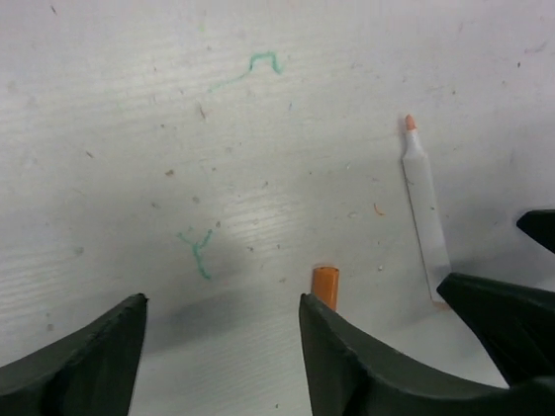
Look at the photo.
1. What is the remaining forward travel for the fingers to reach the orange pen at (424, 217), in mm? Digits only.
67
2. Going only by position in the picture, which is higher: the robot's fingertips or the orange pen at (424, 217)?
the orange pen at (424, 217)
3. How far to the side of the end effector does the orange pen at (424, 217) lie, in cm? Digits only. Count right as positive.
+10.4
